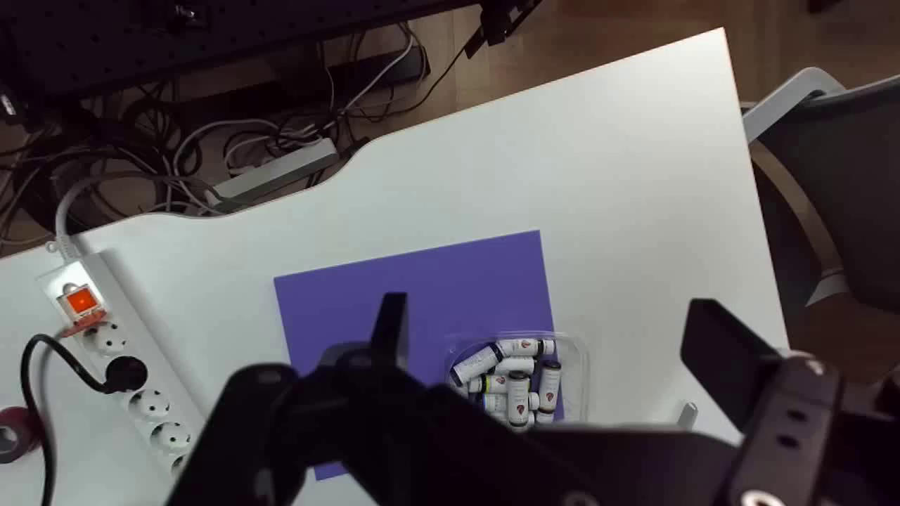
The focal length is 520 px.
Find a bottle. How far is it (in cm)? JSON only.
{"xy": [517, 400], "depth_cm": 62.6}
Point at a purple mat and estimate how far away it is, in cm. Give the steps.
Location: (457, 295)
Edges: (287, 342), (548, 294)
Size in pixels = √((548 - 287)² + (342 - 294)²) = 265 px
Real size ≈ 32.4 cm
Depth = focal length · real size / size in pixels = 520 · 32.4 / 265 = 63.6 cm
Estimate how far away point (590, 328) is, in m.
0.68
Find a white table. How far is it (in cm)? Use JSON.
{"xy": [633, 211], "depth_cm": 66.9}
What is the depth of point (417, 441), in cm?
8.9
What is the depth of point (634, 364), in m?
0.70
